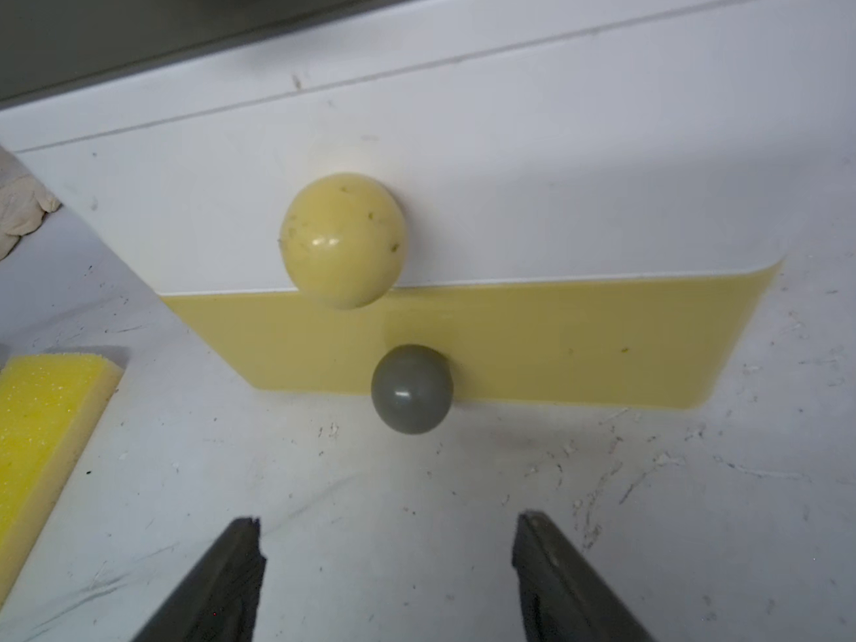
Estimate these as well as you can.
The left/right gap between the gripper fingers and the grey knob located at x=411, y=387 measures 0.3 inches to the right.
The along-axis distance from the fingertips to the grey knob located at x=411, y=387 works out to 2.0 inches.
